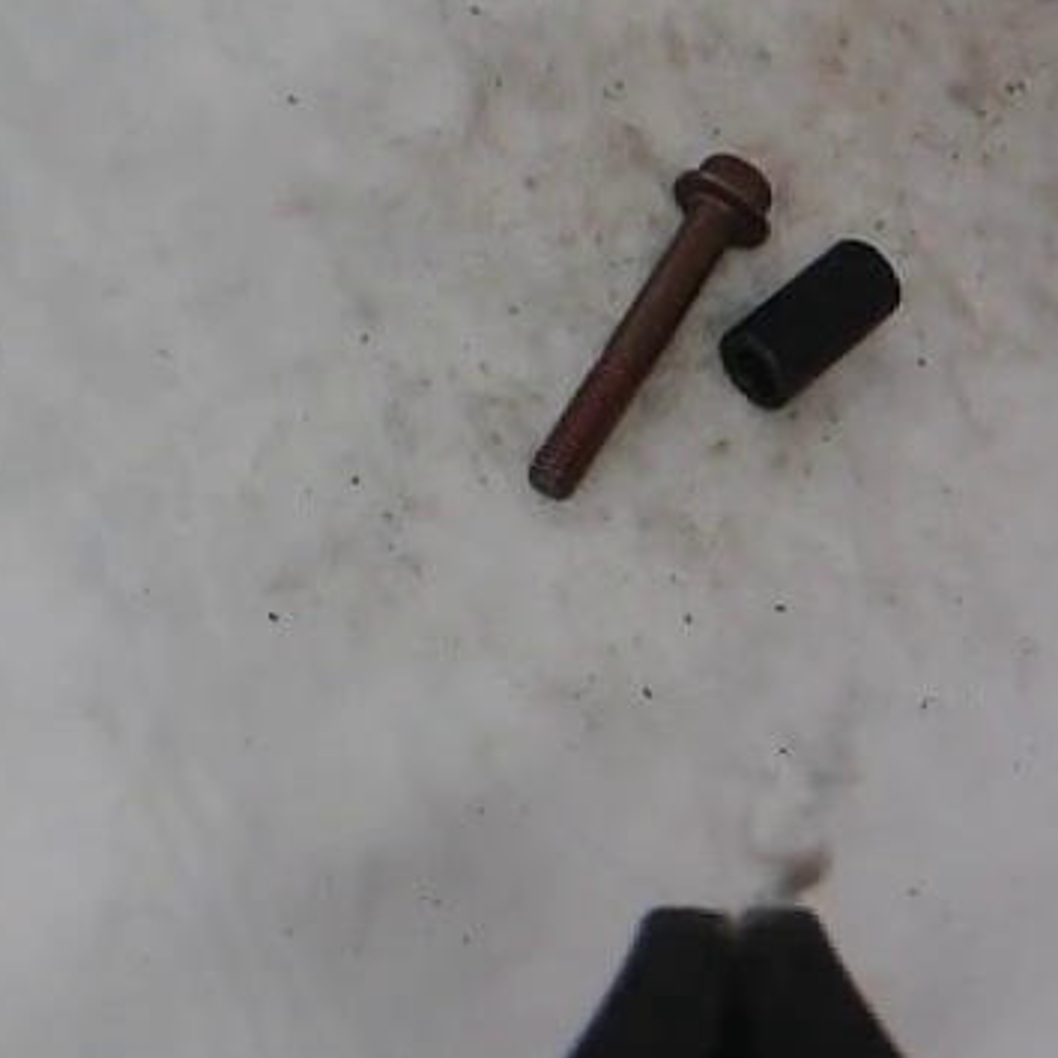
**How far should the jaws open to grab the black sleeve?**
0.7 inches

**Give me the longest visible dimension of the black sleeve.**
1.5 inches

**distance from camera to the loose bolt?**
10.8 inches

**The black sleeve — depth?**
10.9 inches

